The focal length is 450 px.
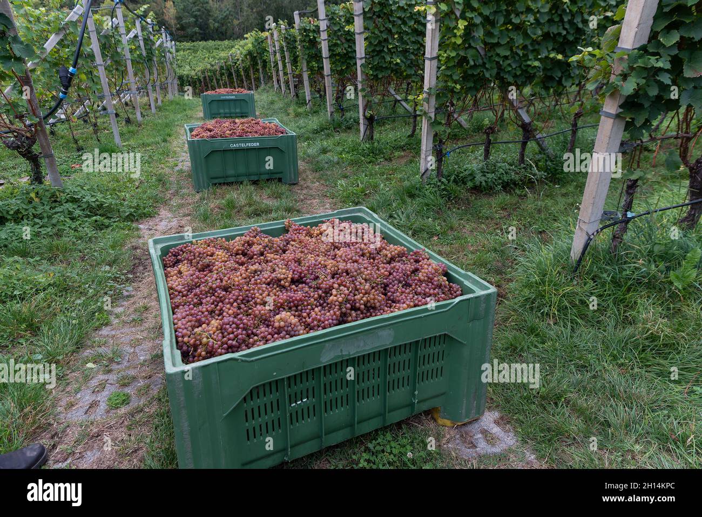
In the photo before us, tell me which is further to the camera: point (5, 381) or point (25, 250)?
point (25, 250)

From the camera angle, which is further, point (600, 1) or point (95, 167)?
point (95, 167)

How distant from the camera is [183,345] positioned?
2.00 m

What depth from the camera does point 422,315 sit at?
6.98ft

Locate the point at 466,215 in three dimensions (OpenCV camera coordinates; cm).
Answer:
(138, -51, 539)

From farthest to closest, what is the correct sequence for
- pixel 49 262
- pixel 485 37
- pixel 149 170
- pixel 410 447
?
pixel 149 170 > pixel 485 37 > pixel 49 262 > pixel 410 447

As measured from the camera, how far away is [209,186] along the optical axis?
6.62m

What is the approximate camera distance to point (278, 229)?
10.9ft

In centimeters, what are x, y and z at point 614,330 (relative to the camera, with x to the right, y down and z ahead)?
(183, 50, 314)

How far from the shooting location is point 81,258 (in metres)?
4.52

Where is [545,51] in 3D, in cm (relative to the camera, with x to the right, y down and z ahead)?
(251, -268, 586)

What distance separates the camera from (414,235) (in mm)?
5031

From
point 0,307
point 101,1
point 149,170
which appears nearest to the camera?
point 0,307

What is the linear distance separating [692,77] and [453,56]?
307cm

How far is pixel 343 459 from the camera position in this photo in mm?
2391

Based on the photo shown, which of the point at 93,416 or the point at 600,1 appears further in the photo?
the point at 600,1

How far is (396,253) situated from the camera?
2.82m

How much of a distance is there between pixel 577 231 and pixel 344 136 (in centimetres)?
667

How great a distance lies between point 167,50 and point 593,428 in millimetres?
21824

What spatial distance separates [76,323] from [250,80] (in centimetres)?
2524

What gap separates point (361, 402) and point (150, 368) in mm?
1663

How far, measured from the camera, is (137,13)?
41.6ft

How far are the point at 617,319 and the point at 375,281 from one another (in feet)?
6.35
